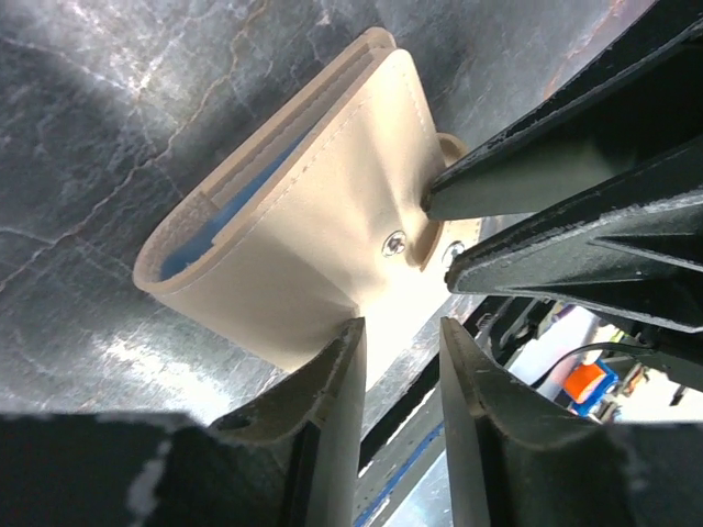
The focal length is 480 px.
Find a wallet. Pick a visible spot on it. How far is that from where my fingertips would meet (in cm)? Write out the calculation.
Where the fingertips would meet: pixel (402, 324), depth ≈ 14.9 cm
Wallet: pixel (299, 246), depth ≈ 10.9 cm
Ahead = object depth − fingertip depth = 10.9 − 14.9 = -4.0 cm
Right of the fingertips ≈ -2.3 cm
Down from the fingertips ≈ -2.3 cm
Straight-line distance = √(ahead² + right² + down²) = √((-4.0)² + (-2.3)² + (-2.3)²) = 5.2 cm
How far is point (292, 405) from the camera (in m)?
0.08
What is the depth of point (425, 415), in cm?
30.3
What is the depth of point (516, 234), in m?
0.11
